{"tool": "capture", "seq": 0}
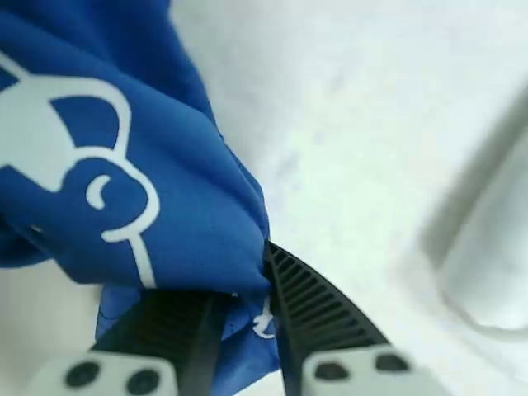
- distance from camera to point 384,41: 12.4 cm
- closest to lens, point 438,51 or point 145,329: point 145,329
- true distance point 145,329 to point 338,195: 8.9 cm
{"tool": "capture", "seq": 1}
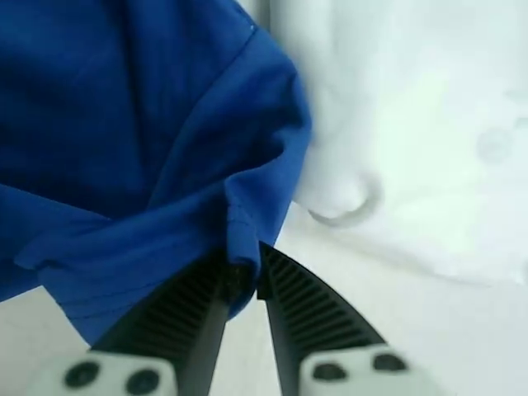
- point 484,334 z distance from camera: 17.6 cm
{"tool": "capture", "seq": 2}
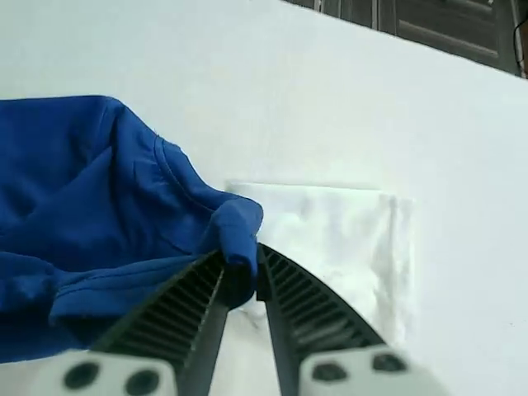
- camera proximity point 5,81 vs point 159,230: point 159,230
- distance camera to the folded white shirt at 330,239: 31.9 cm
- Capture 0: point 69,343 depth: 18.7 cm
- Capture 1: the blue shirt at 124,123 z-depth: 13.5 cm
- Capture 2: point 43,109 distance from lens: 27.6 cm
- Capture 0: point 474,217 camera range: 13.8 cm
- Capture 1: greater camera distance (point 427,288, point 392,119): point 427,288
